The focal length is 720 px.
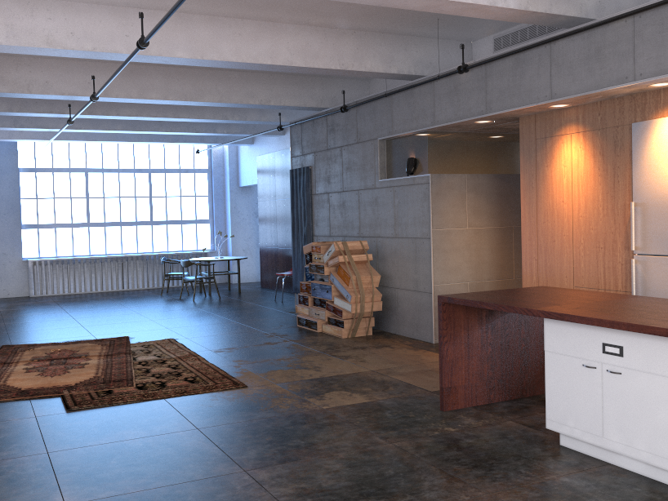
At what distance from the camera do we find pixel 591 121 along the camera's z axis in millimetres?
7311

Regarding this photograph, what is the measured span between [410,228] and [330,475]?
17.5ft

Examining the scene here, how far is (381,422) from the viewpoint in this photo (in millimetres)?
5727

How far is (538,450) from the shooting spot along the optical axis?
16.2ft

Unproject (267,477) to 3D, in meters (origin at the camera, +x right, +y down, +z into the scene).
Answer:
(-0.42, 1.43, 4.57)

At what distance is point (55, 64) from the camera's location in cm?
1013

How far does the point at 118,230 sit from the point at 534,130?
12420 millimetres

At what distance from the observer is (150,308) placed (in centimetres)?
1372

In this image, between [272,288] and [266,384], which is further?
[272,288]

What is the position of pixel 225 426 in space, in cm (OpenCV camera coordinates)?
(-86, 139, 574)

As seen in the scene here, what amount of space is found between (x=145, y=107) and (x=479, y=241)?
646 centimetres

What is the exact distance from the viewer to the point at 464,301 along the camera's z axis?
5.67m

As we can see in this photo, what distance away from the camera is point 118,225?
17.9 metres

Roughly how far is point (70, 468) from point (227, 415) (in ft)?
4.89

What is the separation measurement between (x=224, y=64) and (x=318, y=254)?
10.1ft

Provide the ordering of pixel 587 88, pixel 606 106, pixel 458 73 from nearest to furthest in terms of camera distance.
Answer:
pixel 587 88
pixel 606 106
pixel 458 73

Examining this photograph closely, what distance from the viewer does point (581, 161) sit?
7455 millimetres

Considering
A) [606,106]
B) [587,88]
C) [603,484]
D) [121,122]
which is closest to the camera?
[603,484]

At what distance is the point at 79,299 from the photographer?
15.9 metres

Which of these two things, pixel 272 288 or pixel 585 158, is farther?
pixel 272 288

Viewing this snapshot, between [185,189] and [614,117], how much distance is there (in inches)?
523

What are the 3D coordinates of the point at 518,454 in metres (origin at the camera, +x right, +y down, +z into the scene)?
(1.24, 1.37, 4.88)

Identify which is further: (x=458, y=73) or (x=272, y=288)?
(x=272, y=288)
